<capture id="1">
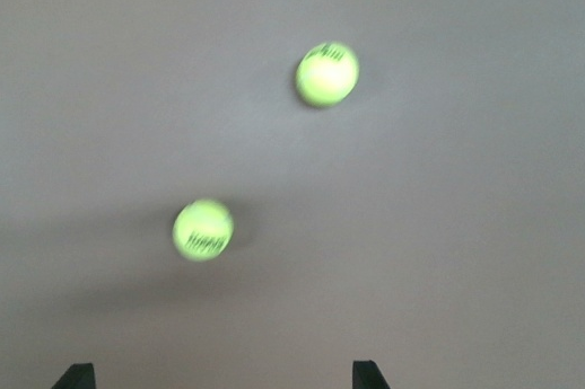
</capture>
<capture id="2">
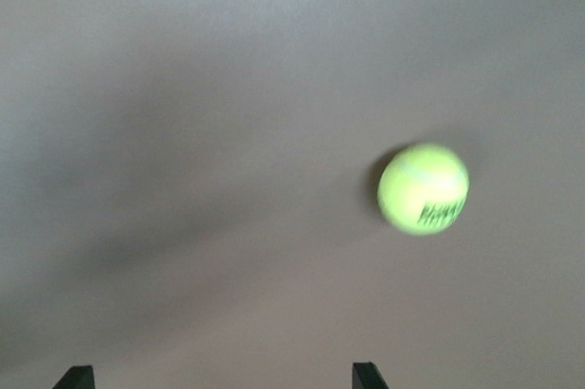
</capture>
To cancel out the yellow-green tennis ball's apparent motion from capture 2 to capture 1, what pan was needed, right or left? Left
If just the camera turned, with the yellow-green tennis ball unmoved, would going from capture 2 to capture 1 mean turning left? No
